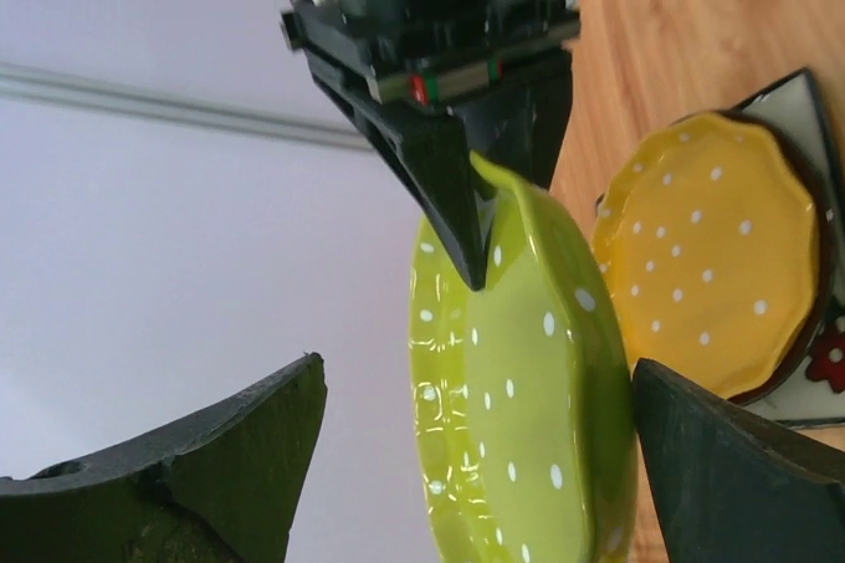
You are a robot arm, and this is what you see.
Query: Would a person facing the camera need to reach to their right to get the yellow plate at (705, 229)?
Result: no
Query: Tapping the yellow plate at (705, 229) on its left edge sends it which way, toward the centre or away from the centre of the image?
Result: away from the centre
